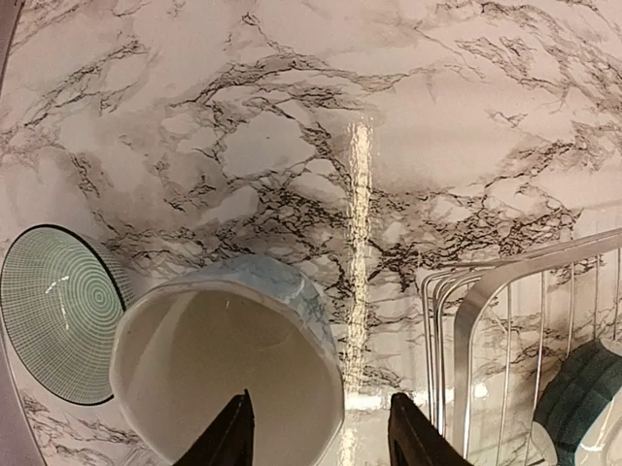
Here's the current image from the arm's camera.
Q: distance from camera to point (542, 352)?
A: 21.2 cm
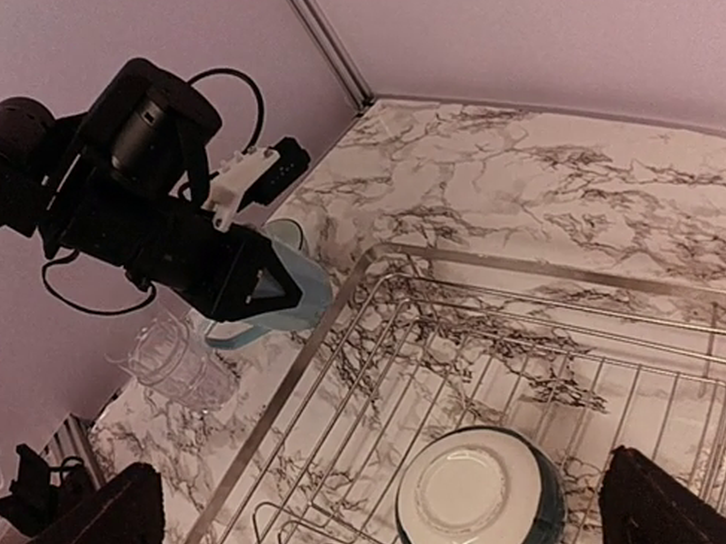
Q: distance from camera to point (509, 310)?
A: 45.3 cm
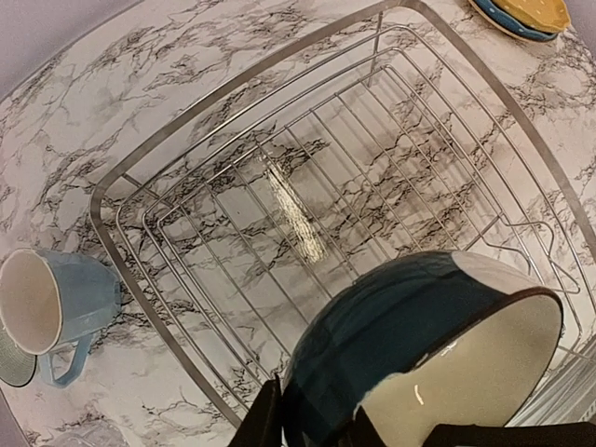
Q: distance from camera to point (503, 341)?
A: 11.0 cm
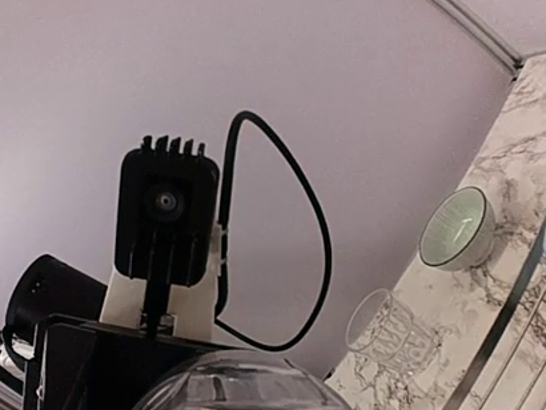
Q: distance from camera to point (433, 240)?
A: 57.2 cm
